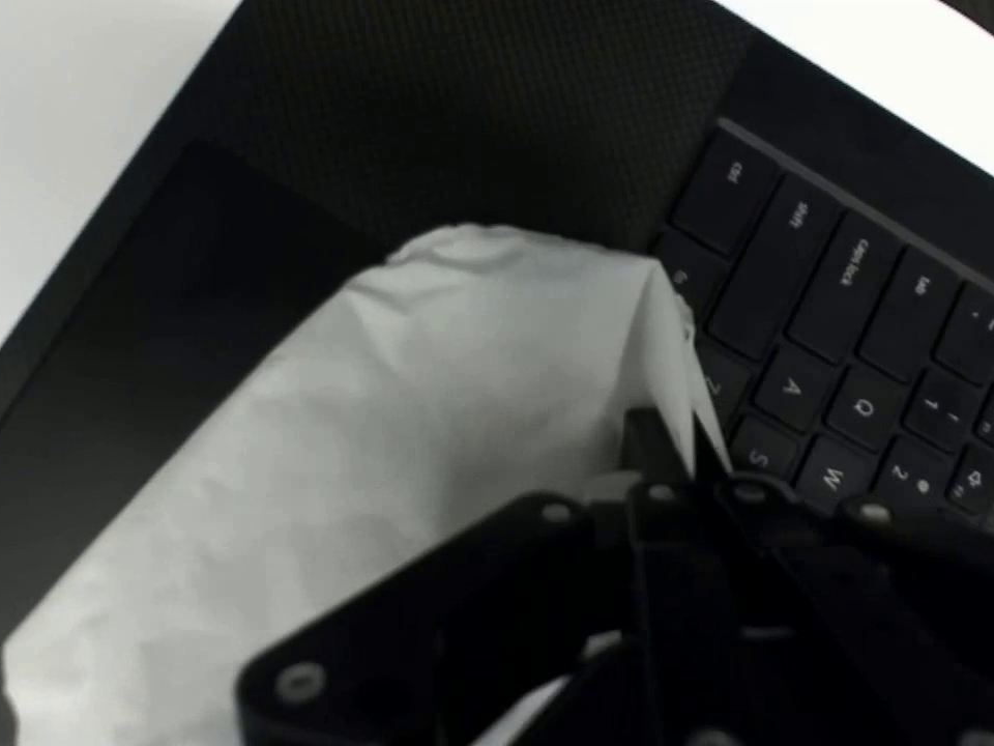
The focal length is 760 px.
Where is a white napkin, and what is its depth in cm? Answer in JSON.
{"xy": [371, 413], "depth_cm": 16.3}
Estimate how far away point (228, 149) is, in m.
0.168
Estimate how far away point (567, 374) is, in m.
0.165
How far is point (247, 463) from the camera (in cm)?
15.9
